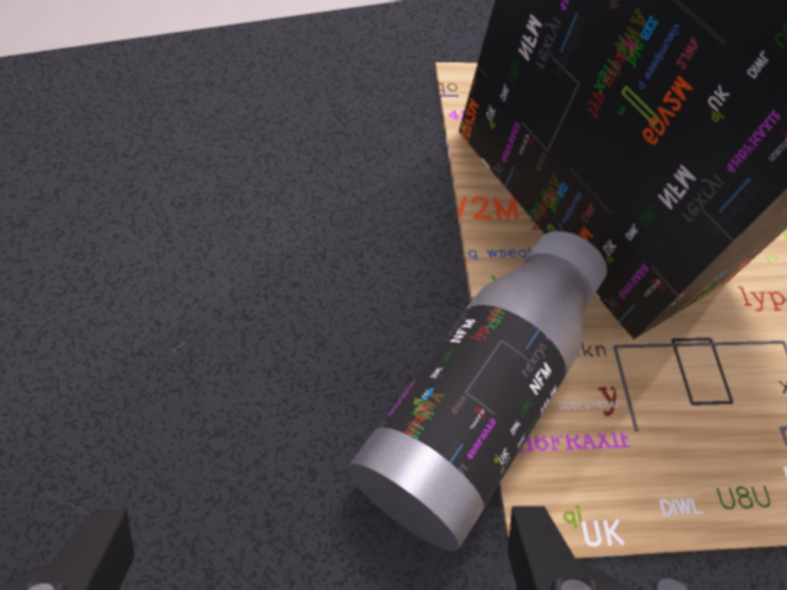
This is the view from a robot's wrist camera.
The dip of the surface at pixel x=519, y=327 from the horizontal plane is 3°.
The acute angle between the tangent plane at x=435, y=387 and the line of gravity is 55°.
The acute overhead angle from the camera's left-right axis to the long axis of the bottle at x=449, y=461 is 55°.
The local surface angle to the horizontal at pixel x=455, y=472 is 21°.
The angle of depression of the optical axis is 60°.
